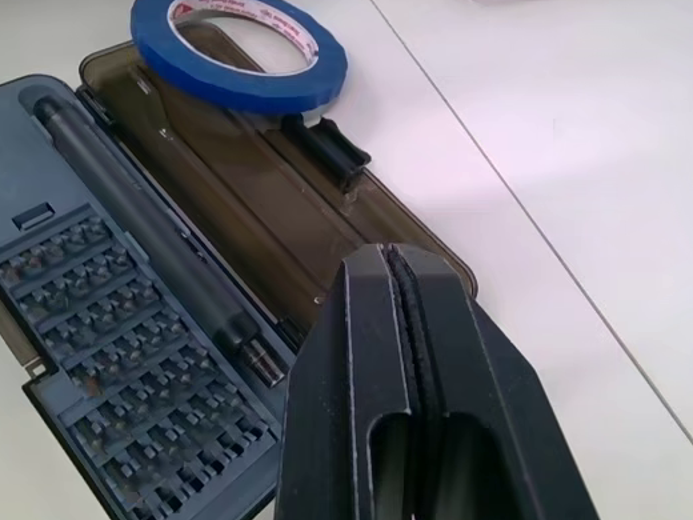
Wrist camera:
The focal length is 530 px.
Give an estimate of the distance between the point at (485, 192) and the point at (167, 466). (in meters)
0.221 m

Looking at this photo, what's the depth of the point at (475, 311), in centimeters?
7.4 cm

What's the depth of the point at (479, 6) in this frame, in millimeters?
413 mm

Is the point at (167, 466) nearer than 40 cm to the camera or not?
yes

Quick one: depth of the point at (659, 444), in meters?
0.252 m

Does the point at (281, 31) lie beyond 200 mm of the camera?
yes

